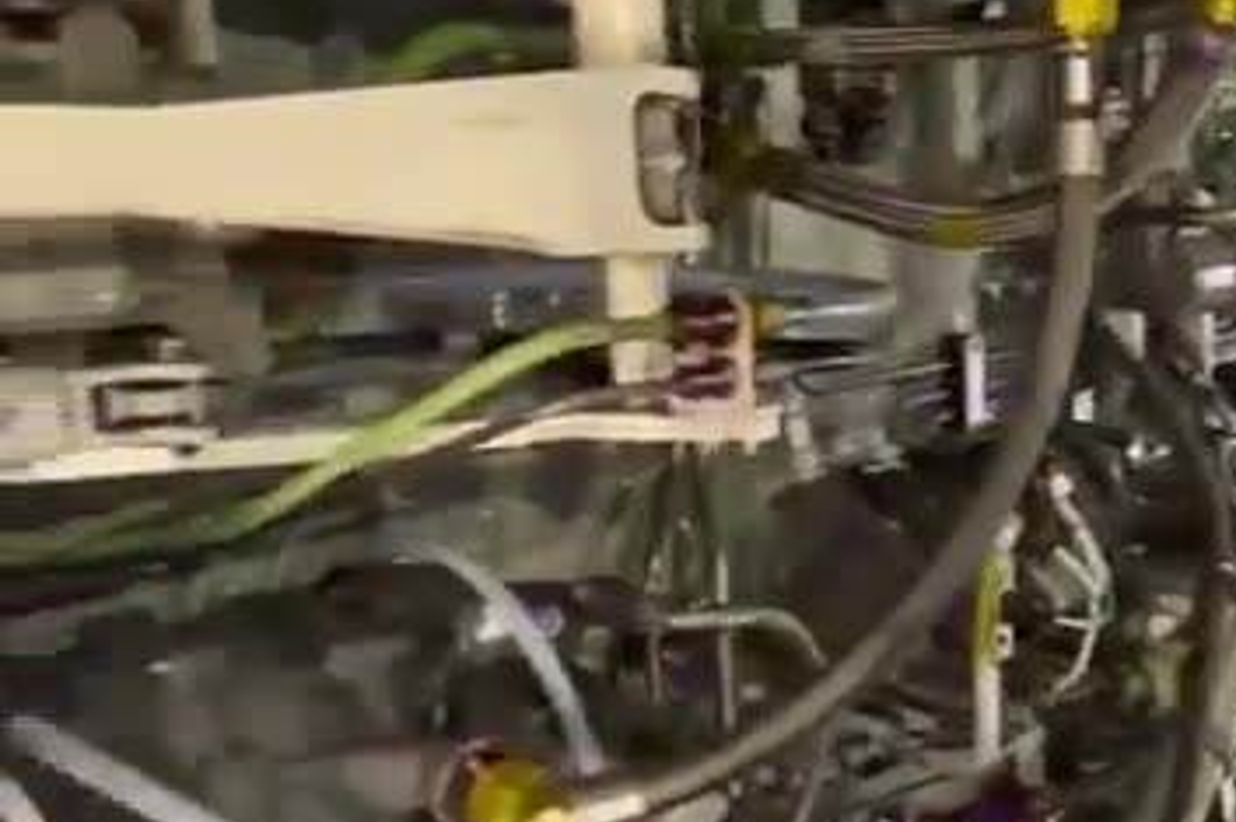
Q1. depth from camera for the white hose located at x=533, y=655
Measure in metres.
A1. 2.32 meters.

